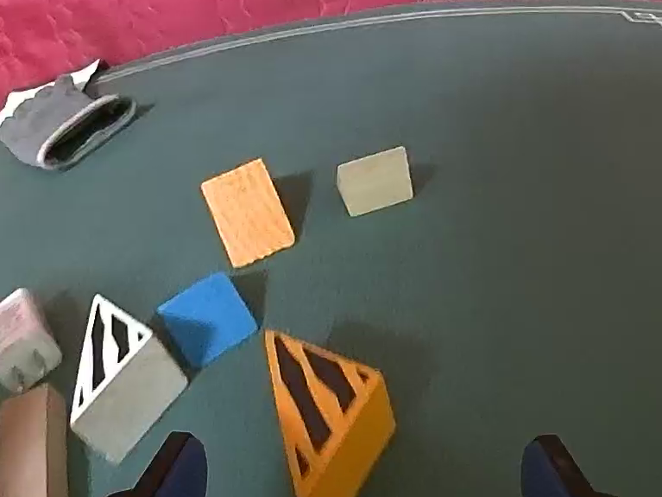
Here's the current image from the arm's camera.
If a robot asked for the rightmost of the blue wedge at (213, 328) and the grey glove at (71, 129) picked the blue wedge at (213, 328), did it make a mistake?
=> no
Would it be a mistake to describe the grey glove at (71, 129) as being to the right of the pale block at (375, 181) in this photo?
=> yes
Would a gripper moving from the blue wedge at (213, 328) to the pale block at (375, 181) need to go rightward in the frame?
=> yes
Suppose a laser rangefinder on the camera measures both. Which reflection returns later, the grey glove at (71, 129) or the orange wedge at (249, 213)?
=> the grey glove
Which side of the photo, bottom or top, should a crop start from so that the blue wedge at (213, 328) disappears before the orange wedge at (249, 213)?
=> bottom
